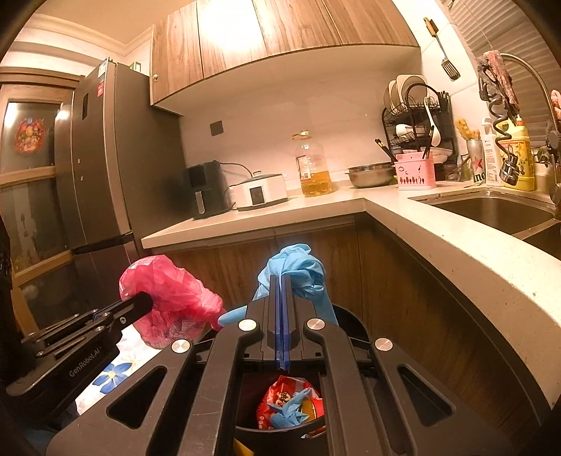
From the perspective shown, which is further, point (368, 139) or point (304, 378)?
point (368, 139)

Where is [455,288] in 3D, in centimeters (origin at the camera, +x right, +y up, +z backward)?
(24.5, -8.2, -21.9)

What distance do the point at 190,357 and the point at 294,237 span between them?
73.2 cm

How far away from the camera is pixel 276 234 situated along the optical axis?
79.8 centimetres

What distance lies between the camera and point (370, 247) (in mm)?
734

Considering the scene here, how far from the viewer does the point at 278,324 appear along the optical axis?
0.085 meters

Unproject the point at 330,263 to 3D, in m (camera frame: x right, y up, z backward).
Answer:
(0.193, -0.129, -0.791)

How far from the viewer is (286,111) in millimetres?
1191

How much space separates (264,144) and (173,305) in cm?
124.4

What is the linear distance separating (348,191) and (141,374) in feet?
3.425

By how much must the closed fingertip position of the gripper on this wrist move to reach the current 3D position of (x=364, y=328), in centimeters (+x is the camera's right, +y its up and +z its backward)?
(10.1, -8.1, -9.6)

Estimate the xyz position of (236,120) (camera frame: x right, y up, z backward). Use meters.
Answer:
(-0.275, 0.700, -1.251)

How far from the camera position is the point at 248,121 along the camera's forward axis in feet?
4.075

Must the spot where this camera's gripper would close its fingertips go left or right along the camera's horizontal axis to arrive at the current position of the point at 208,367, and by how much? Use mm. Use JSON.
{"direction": "left", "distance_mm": 24}

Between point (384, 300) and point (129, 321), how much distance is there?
713 mm

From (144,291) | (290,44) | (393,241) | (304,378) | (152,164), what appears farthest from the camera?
(152,164)

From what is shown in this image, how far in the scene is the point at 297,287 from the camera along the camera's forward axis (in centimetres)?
12.4

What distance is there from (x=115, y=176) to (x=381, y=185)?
4.156 ft

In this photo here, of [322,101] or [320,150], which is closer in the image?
[320,150]

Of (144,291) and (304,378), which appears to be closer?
(144,291)

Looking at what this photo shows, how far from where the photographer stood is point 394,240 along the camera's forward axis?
500 millimetres

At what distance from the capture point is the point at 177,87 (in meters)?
0.901

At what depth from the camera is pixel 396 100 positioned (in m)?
0.815

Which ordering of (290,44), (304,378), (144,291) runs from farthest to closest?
1. (290,44)
2. (304,378)
3. (144,291)

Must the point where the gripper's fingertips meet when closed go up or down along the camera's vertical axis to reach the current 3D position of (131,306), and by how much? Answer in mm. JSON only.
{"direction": "down", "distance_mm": 21}

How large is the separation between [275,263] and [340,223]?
0.653 m

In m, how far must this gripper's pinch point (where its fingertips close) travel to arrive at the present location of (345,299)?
0.775
